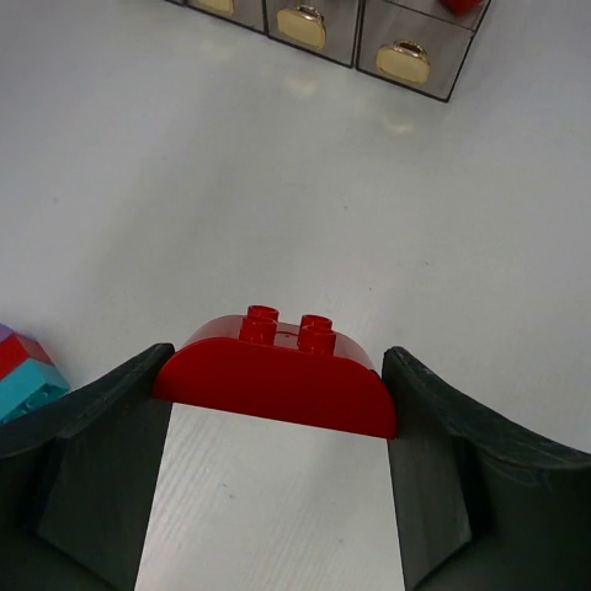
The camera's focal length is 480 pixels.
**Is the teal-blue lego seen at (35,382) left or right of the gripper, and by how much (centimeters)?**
left: 14 centimeters

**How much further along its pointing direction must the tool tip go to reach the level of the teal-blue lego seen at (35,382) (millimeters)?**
about 58 millimeters

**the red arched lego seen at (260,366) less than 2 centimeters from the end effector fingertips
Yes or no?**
no

